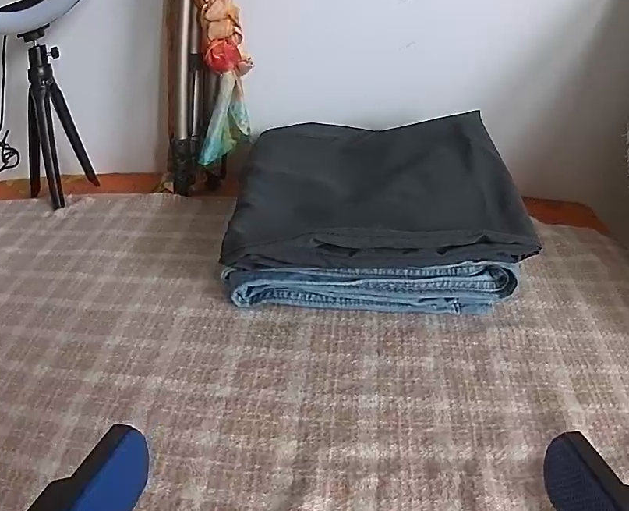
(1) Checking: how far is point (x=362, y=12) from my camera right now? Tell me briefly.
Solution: Around 0.505 m.
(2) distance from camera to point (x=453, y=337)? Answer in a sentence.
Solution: It's about 0.354 m away.
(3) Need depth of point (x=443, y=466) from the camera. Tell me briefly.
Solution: Around 0.256 m.
